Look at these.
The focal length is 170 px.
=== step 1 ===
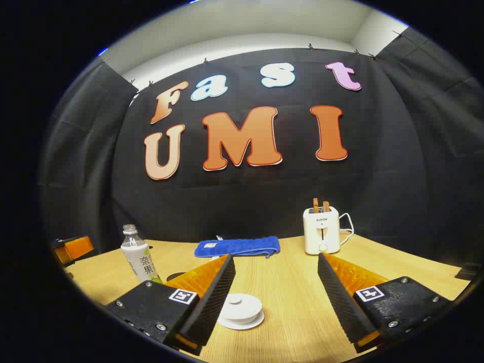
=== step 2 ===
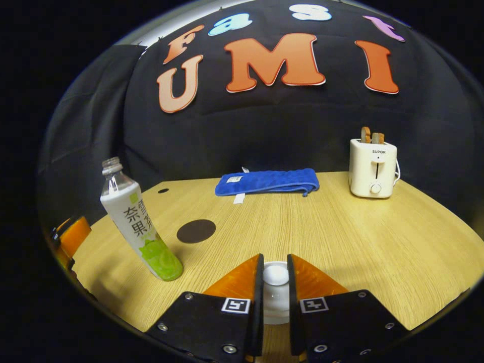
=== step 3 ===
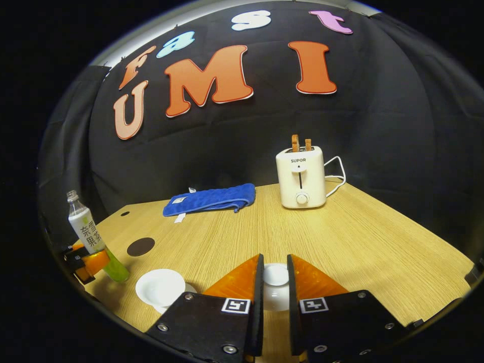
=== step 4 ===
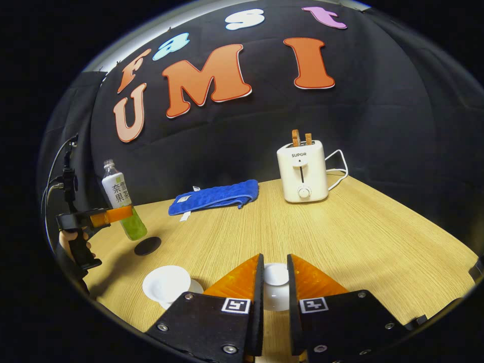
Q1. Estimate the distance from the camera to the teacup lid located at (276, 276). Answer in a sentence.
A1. I'd say 11.0 cm.

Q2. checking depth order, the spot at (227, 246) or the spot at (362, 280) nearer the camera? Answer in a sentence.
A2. The spot at (362, 280) is closest.

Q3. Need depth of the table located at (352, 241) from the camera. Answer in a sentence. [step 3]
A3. It's roughly 21.4 cm from the lens.

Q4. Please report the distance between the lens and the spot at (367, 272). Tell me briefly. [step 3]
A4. Around 13.5 cm.

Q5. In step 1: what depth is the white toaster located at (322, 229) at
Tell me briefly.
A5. Maybe 43.8 cm.

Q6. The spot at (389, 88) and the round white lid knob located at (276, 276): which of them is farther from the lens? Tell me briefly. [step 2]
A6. The spot at (389, 88).

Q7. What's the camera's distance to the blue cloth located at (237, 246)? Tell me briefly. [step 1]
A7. 58.0 cm or so.

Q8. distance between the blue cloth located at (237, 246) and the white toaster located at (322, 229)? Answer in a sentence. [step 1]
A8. They're about 32.6 cm apart.

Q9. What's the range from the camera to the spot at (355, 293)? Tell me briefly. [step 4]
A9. 5.1 cm from the camera.

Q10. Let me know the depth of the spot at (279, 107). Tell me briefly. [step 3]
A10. Approximately 52.4 cm.

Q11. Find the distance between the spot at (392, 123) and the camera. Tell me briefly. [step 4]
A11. Roughly 36.6 cm from the viewpoint.

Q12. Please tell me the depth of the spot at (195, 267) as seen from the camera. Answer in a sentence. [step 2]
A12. The camera is 22.6 cm from the spot at (195, 267).

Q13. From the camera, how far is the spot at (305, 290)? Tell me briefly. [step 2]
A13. Looks like 7.5 cm.

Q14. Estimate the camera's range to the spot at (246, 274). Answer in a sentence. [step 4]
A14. I'd estimate 10.5 cm.

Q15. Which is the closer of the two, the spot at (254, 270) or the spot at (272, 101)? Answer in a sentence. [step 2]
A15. The spot at (254, 270) is nearer the lens.

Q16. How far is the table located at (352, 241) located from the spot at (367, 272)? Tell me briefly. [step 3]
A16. Roughly 8.5 cm.

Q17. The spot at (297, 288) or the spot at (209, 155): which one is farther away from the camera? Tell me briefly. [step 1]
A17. Farther: the spot at (209, 155)

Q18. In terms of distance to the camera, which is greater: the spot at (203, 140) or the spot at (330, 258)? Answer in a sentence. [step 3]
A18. It's the spot at (203, 140).

